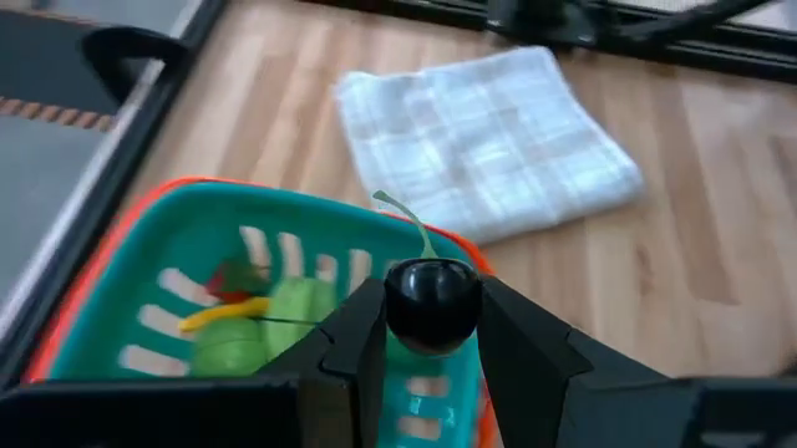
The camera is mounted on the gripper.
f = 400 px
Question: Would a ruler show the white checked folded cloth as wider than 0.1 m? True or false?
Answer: True

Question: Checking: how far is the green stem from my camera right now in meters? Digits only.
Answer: 0.246

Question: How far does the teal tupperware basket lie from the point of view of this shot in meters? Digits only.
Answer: 0.255

